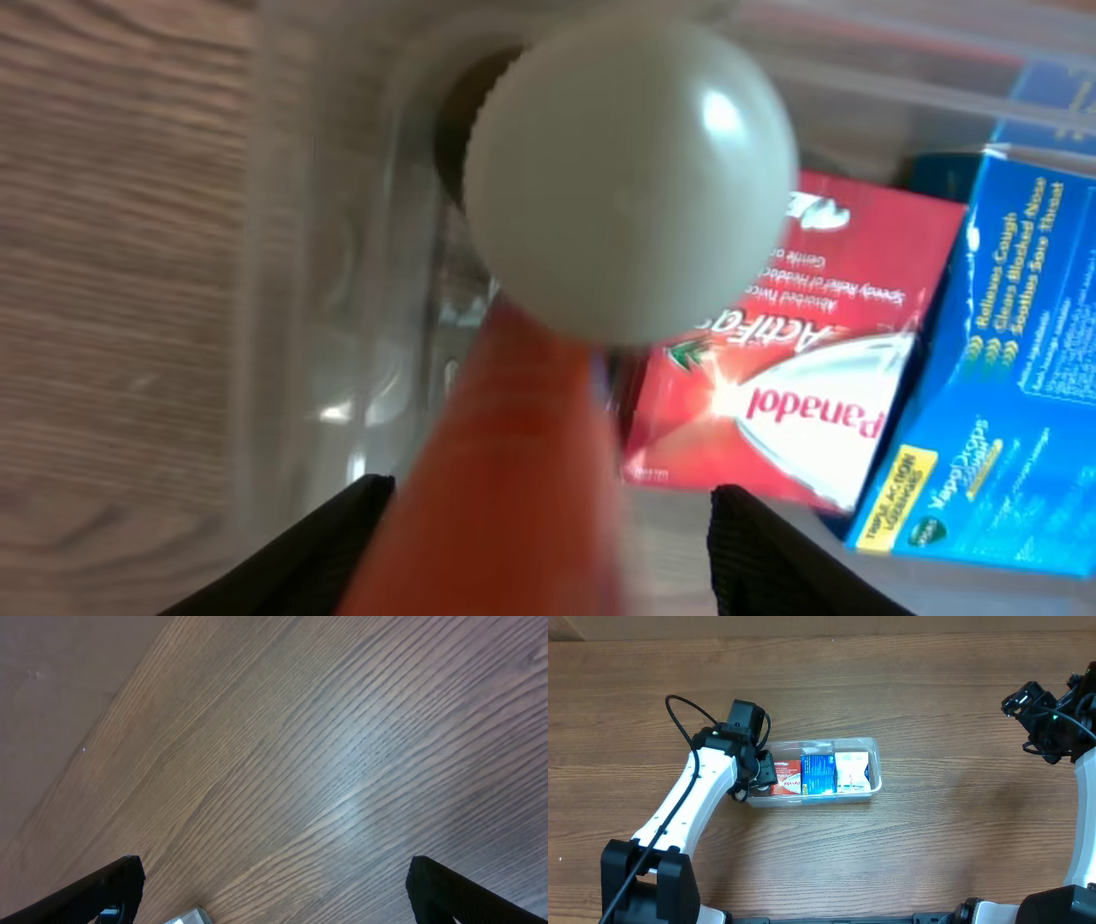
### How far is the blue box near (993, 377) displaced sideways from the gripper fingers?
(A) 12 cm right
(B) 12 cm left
(A)

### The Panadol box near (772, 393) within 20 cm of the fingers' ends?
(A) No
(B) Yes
(B)

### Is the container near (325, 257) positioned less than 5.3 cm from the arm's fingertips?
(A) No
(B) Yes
(A)

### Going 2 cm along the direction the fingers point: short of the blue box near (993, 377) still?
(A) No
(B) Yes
(B)

